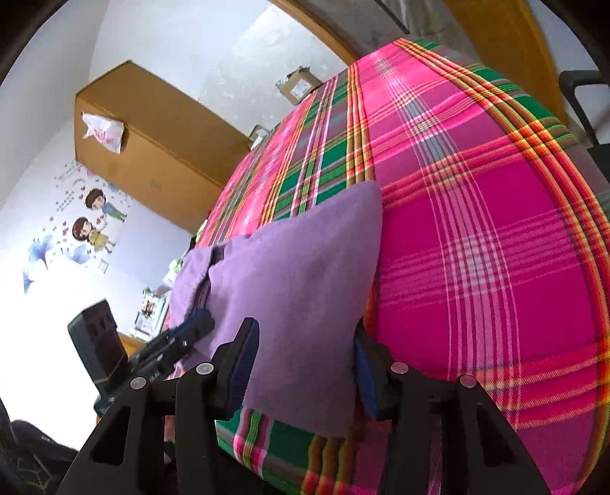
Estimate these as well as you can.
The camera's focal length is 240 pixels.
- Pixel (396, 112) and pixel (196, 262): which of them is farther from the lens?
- Pixel (196, 262)
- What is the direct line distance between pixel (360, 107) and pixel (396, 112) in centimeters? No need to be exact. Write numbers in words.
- Nine centimetres
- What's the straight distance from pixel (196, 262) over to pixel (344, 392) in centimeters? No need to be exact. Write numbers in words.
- Thirty-one centimetres
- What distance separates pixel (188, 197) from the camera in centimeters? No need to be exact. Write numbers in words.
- One hundred fifty-three centimetres
